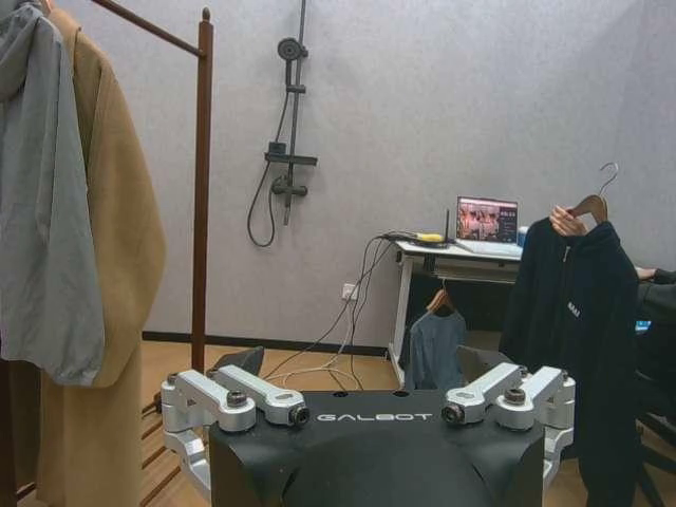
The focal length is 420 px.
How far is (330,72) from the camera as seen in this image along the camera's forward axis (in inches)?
86.97

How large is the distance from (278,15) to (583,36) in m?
1.642

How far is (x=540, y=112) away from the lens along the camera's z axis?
90.57 inches

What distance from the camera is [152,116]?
2.213 metres

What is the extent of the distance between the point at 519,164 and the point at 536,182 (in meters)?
0.146

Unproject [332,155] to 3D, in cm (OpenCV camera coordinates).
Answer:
(-4.2, -56.8, 229.0)

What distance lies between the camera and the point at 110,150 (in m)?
0.807

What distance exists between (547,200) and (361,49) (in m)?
1.344

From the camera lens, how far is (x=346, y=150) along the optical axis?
228.9 cm

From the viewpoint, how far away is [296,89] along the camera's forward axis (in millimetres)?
2143

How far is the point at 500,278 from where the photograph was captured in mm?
1964

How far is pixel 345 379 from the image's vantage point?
2.177m

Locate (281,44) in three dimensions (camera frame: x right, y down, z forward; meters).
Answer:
(-0.278, -1.022, 1.976)

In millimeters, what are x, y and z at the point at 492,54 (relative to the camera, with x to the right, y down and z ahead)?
(825, -1105, 2231)

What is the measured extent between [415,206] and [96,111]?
181.3 cm

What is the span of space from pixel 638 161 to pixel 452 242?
1.060 m

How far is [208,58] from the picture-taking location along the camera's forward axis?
56.26 inches

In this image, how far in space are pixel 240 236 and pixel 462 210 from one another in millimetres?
1217
